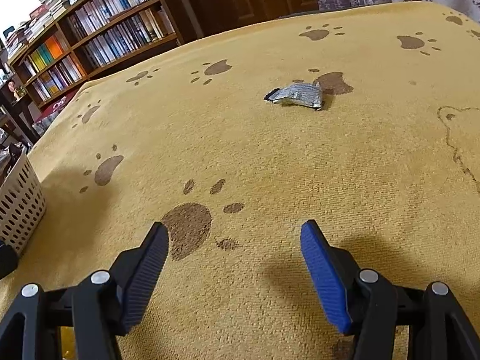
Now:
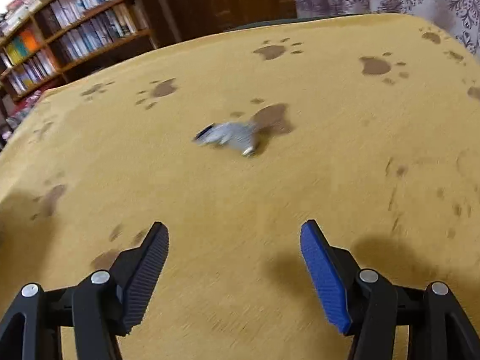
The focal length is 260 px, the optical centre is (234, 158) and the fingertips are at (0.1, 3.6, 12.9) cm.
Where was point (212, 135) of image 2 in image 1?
[282, 93]
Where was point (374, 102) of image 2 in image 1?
[416, 69]
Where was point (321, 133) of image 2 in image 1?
[377, 92]
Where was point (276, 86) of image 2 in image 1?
[327, 60]
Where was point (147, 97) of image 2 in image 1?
[201, 76]
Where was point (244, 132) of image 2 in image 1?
[311, 90]
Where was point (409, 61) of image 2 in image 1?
[438, 38]
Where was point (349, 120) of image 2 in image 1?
[398, 82]
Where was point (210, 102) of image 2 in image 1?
[268, 74]
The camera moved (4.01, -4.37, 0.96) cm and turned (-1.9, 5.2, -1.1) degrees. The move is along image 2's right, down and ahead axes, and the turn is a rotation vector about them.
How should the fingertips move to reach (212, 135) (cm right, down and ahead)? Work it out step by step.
Match in image 1: (282, 93)
Lens distortion: small
Corrected for the turn = (282, 93) rotated by (1.9, -5.2, 1.1) degrees = (260, 85)
Parallax in y = 85 - 135 = -50 px
Pixels from centre = 85 - 158 = -73 px
Depth = (focal length × move down - pixels from centre × move ahead) / parallax = (260 × (-4.37) - (-73) × 0.96) / (-50) = (-1136.2 - (-70.08)) / (-50) = -1066.12 / (-50) = 21.3 cm
Right of the camera = (x - centre x) × depth / focal length = (212 - 234) × 21.3 / 260 = -1.8 cm
Down from the camera = (y - centre y) × depth / focal length = (135 - 158) × 21.3 / 260 = -1.9 cm
From the fingertips = (right, down, depth) - fingertips = (-1.8, -1.9, 21.3) - (0.1, 3.6, 12.9) = (-1.9, -5.5, 8.4) cm
Would closing now pinch that exact spot? no
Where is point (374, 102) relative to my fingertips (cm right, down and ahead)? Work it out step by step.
Match in image 1: (416, 69)
Lens distortion: too large to triangulate
Depth by eye ≈ 20.5 cm
Right of the camera ≈ 12.6 cm
Down from the camera ≈ -5.0 cm
From the fingertips = (right, down, depth) - fingertips = (12.6, -5.0, 20.5) - (0.1, 3.6, 12.9) = (12.5, -8.6, 7.6) cm
Would closing now pinch that exact spot? no
